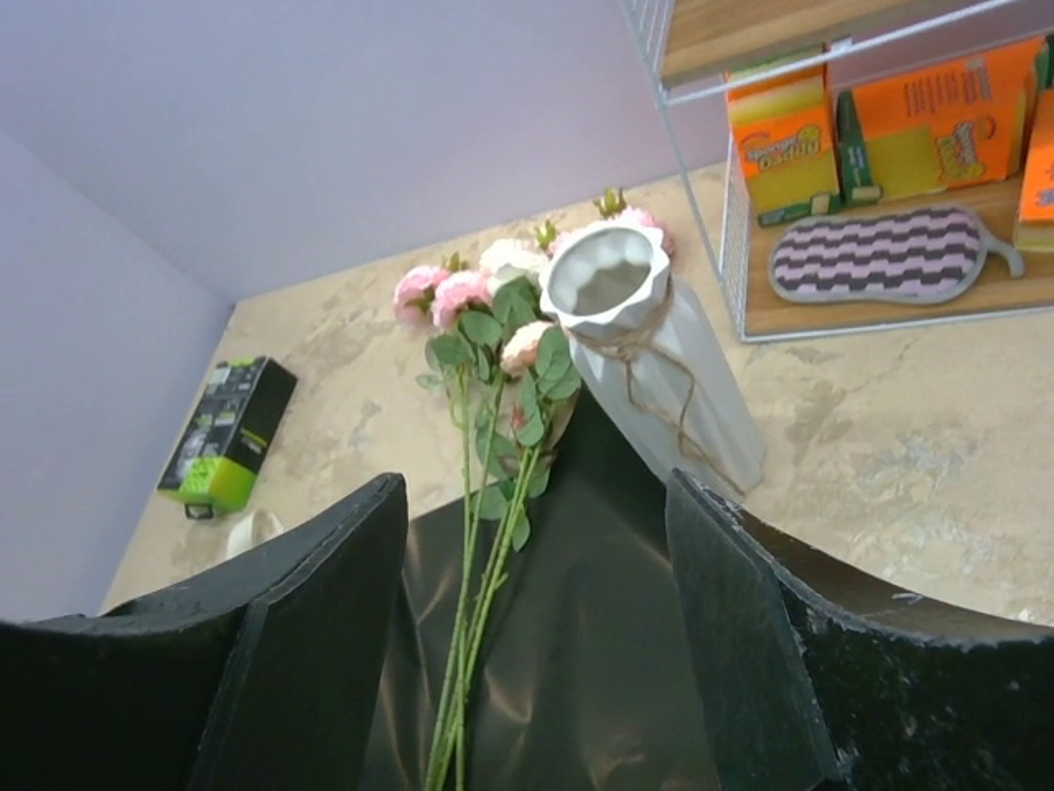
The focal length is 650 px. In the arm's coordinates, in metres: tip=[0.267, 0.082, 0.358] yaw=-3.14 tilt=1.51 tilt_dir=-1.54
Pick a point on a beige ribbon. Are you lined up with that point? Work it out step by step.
Beige ribbon: at (638, 338)
Spot straight below the gripper: (789, 724)
Offset right in the image ≈ -0.007 m
Offset up in the image ≈ 0.148 m
Image right, in the arm's axes = (cos(yaw), sin(yaw)) = (cos(-3.14), sin(-3.14)) = (-1.000, -0.002)
Image up, in the arm's axes = (-sin(yaw), cos(yaw)) = (0.002, -1.000)
Move = offset right × image right + offset up × image up = -0.007 × (-1.000, -0.002) + 0.148 × (0.002, -1.000) = (0.007, -0.148) m
Target = tip + move = (0.267, 0.082) + (0.007, -0.148) = (0.274, -0.066) m
Distance to move = √(0.007² + (-0.148)²) = 0.148 m
Lined up (within 0.02 m)? 0.148 ≥ 0.02, so no
